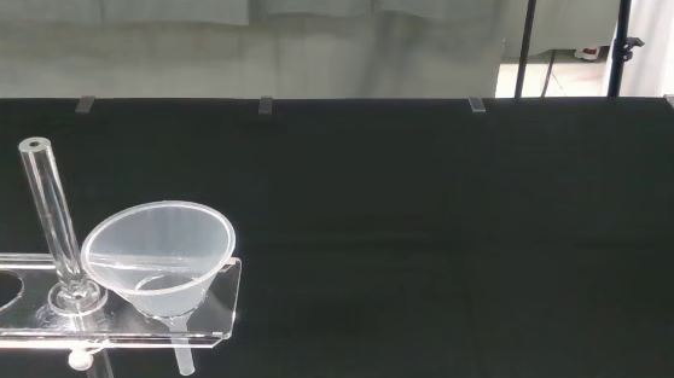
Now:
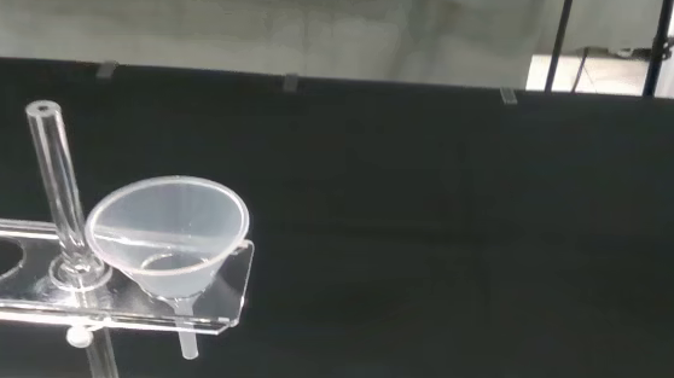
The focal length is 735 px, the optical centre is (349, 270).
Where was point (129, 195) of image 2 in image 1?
[120, 221]
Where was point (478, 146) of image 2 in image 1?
[452, 155]
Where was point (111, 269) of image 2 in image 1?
[107, 293]
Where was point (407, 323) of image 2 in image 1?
[394, 328]
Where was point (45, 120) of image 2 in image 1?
[37, 155]
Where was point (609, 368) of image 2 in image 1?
[590, 359]
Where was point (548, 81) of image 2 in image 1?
[518, 88]
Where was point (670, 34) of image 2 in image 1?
[630, 35]
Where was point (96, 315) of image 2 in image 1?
[95, 338]
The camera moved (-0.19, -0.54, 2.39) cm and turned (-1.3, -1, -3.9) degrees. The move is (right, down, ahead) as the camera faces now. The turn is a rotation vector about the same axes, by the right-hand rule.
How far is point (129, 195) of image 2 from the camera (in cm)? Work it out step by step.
Same point in image 1: (120, 221)
Lens distortion: small
Corrected for the turn = (120, 221) rotated by (1.3, 1, 3.9) degrees = (138, 190)
Disparity in x = 138 - 129 = 9 px, too small to triangulate
Depth by eye ≈ 43.6 cm
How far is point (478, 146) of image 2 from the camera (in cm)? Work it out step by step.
Same point in image 1: (452, 155)
Lens distortion: small
Corrected for the turn = (452, 155) rotated by (1.3, 1, 3.9) degrees = (474, 145)
Disparity in x = 474 - 478 = -4 px, too small to triangulate
Depth by eye ≈ 89.9 cm
